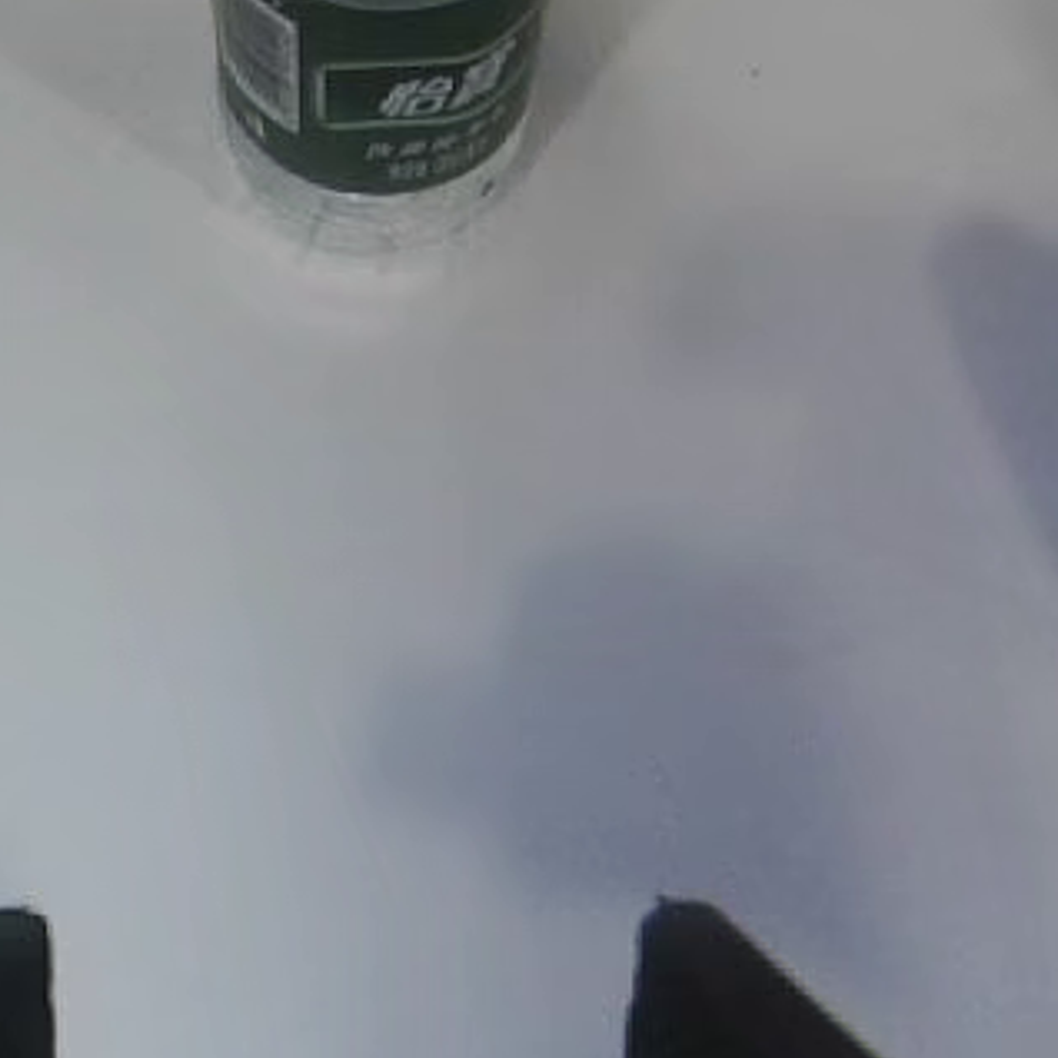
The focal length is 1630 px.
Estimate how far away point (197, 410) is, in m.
0.319
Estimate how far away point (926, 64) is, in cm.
34.3
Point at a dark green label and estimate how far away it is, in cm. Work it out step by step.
Position in the image: (370, 101)
Endpoints: (220, 50), (529, 74)
Apparent span = sqrt((529 - 220)**2 + (74 - 50)**2) = 310 px
Actual span ~ 5.4 cm
Depth = focal length * actual span / apparent span = 1630 * 5.4 / 310 = 28.4 cm
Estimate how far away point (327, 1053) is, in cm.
28.2
